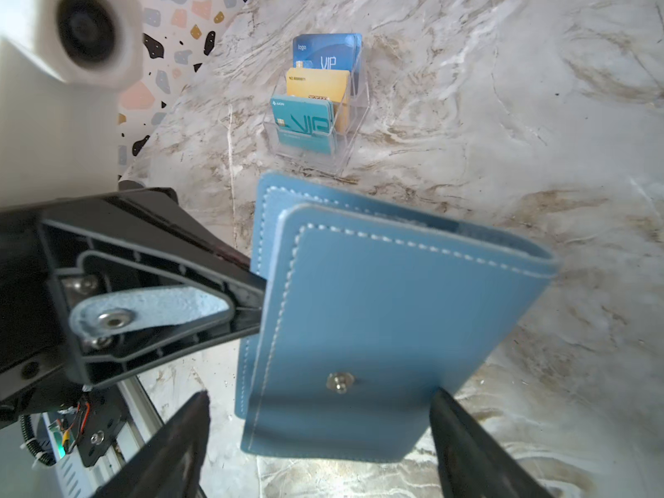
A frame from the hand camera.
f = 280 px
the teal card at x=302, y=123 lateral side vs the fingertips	left
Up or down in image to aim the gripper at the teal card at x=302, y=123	up
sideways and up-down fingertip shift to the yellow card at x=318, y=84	1 centimeter left and 10 centimeters up
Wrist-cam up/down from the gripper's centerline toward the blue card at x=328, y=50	up
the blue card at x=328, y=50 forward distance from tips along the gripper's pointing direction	31 centimeters
